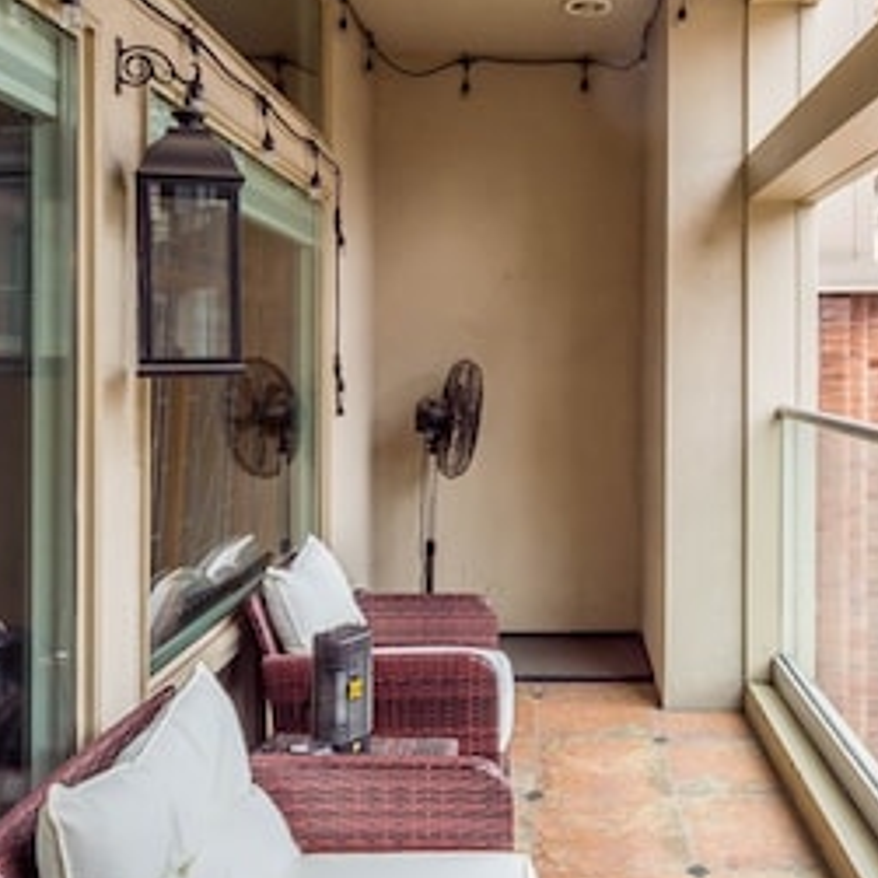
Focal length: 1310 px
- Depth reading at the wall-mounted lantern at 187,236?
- Around 245 centimeters
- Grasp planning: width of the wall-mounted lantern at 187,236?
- Around 19 centimeters
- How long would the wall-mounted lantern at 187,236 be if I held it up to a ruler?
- Around 59 centimeters
